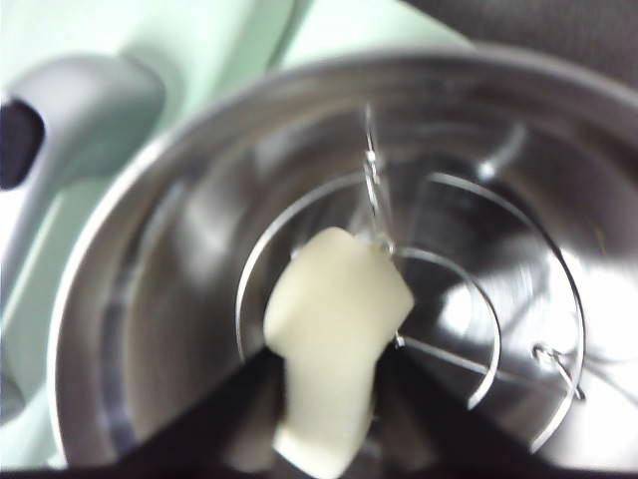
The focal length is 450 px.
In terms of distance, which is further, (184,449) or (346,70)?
(346,70)

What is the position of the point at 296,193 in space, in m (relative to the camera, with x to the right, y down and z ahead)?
(-0.010, -0.015, 0.145)

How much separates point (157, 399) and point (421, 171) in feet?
0.342

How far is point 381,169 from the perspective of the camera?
145 mm

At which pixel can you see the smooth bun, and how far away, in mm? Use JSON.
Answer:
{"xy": [334, 333], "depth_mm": 102}

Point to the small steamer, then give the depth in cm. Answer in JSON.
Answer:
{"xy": [131, 329], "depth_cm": 12.0}

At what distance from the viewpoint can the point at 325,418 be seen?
0.103 meters

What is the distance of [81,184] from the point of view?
140 millimetres

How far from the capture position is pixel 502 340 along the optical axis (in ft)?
0.529

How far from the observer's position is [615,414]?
15.2 centimetres

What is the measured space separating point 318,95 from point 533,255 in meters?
0.090

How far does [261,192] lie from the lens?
0.138 m

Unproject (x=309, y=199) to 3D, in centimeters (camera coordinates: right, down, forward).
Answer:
(-0.6, -1.3, 14.9)

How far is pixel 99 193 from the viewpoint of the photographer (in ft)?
0.476

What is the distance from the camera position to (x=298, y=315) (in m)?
0.103

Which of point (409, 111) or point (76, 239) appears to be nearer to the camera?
point (409, 111)

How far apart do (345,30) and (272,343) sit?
0.329 ft

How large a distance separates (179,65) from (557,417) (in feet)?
0.575

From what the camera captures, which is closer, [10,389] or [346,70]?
[346,70]
